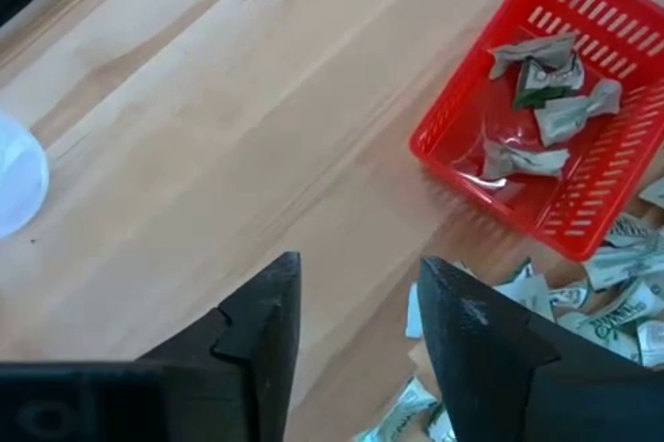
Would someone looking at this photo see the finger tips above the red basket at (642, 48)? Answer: no
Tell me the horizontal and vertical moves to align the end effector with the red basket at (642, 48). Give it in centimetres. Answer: 18.7 to the right, 5.3 up
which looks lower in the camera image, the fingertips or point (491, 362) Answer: point (491, 362)
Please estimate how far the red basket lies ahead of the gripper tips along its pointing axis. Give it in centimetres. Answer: 19.2
